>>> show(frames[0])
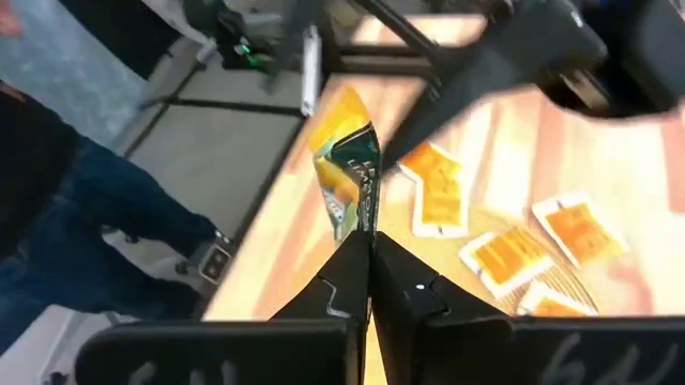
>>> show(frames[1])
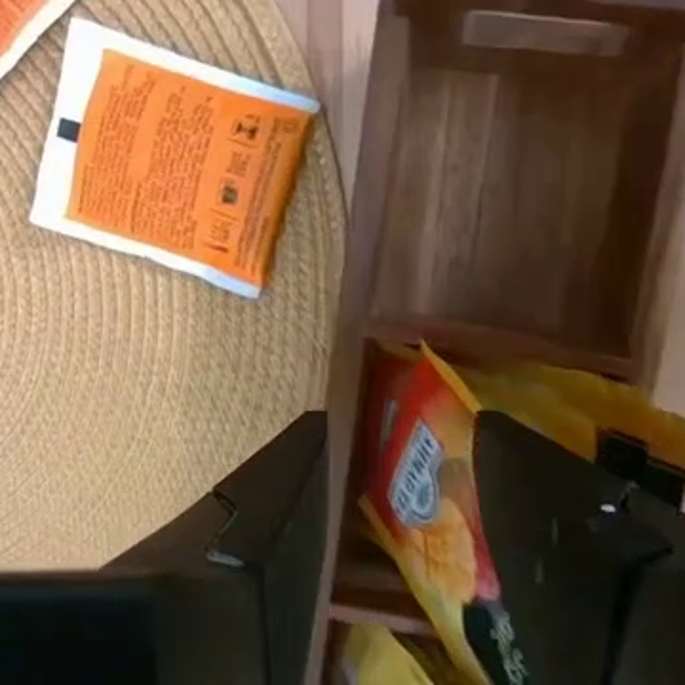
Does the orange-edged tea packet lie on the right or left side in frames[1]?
Left
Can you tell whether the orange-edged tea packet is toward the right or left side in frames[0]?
Right
